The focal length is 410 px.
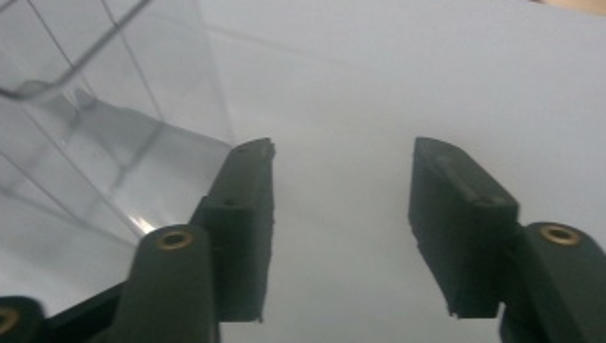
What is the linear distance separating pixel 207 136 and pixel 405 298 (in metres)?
0.096

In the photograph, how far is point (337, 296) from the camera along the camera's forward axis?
0.478ft

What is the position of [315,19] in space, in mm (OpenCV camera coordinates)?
(7, -88, 238)

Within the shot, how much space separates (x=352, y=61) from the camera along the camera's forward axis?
21.6 cm

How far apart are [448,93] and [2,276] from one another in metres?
0.206

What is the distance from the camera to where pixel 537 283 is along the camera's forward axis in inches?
2.55

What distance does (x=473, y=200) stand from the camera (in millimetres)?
76

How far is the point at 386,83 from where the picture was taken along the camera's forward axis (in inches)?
8.09

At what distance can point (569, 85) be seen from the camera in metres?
0.199

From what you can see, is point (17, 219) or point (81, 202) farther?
point (17, 219)

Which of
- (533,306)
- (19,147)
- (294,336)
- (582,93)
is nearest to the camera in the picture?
(533,306)

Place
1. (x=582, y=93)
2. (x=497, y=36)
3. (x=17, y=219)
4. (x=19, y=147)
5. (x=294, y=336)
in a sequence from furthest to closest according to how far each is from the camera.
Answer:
(x=497, y=36) > (x=582, y=93) > (x=17, y=219) > (x=294, y=336) > (x=19, y=147)

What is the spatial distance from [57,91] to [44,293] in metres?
0.097

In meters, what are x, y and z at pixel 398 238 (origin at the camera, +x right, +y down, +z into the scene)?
(0.037, 0.026, 0.157)

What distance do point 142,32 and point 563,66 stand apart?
0.667ft

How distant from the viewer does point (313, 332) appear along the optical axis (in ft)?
0.457

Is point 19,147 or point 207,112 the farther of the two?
point 207,112

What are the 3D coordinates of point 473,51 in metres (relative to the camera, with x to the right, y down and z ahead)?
(0.091, -0.064, 0.217)

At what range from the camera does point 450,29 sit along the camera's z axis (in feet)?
0.749

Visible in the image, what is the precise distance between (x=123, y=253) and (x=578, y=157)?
0.194 m

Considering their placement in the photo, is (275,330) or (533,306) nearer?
(533,306)

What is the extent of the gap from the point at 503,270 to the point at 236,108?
150 millimetres

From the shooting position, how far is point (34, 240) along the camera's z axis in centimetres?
16.5
